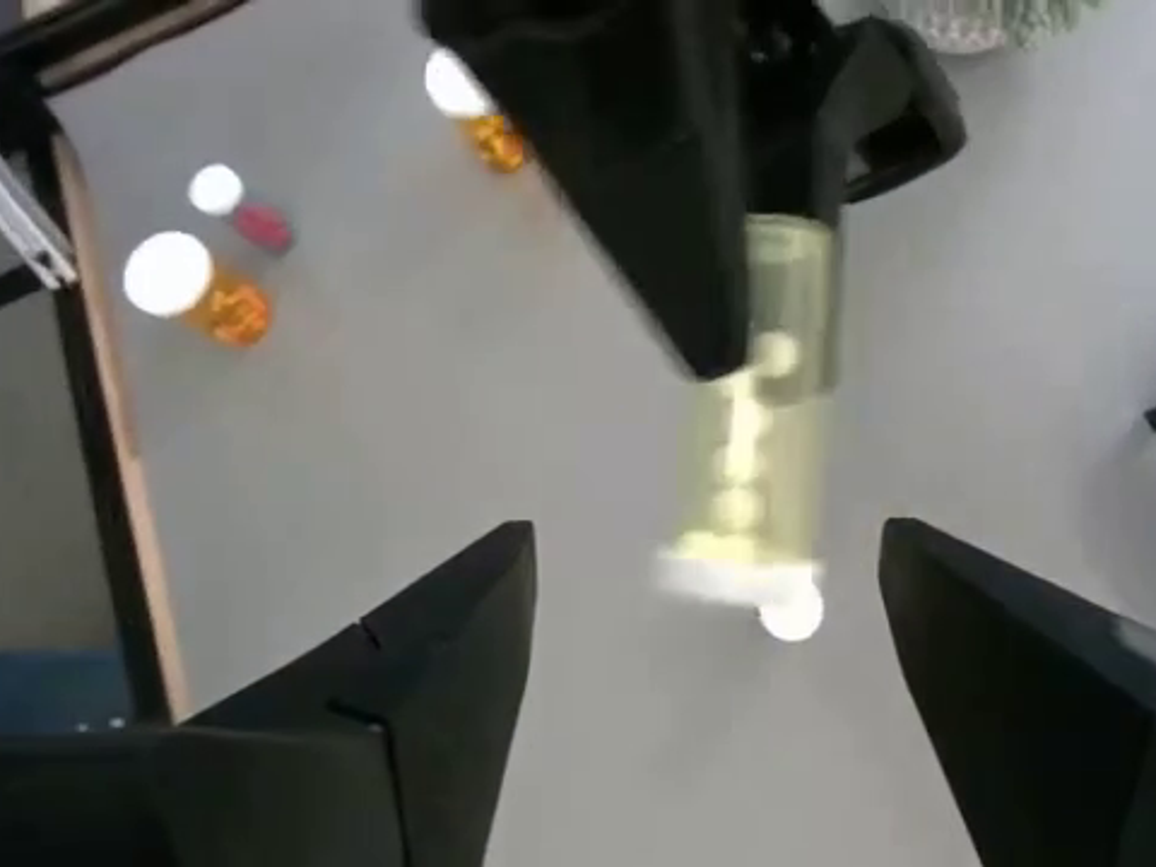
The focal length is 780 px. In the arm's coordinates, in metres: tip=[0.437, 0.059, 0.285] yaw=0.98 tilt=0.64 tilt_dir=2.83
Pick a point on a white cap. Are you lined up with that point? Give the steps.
White cap: pixel (735, 579)
Going straight down, the gripper lands at: (736, 566)
Gap right in the picture ≈ 0.000 m
Gap up in the picture ≈ -0.002 m
Picture right, in the arm's axes = (cos(yaw), sin(yaw)) = (cos(0.98), sin(0.98)) = (0.557, 0.830)
Picture up, in the arm's axes = (-sin(yaw), cos(yaw)) = (-0.830, 0.557)
Move = gap right * picture right + gap up * picture up = 0.000 * (0.557, 0.830) + (-0.002) * (-0.830, 0.557) = (0.002, -0.001) m
New position = tip + move = (0.437, 0.059) + (0.002, -0.001) = (0.439, 0.058) m
Length of the move = sqrt(0.002^2 + (-0.001)^2) = 0.002 m
Lined up (within 0.02 m)? 0.002 < 0.02, so yes
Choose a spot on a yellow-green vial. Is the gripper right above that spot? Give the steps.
Yellow-green vial: pixel (771, 388)
Going straight down, the gripper lands at: (736, 566)
Gap right in the picture ≈ 0.007 m
Gap up in the picture ≈ 0.027 m
Picture right, in the arm's axes = (cos(yaw), sin(yaw)) = (cos(0.98), sin(0.98)) = (0.557, 0.830)
Picture up, in the arm's axes = (-sin(yaw), cos(yaw)) = (-0.830, 0.557)
Move = gap right * picture right + gap up * picture up = 0.007 * (0.557, 0.830) + 0.027 * (-0.830, 0.557) = (-0.019, 0.021) m
New position = tip + move = (0.437, 0.059) + (-0.019, 0.021) = (0.418, 0.080) m
Length of the move = sqrt((-0.019)^2 + 0.021^2) = 0.028 m
Lined up (within 0.02 m)? 0.028 >= 0.02, so no
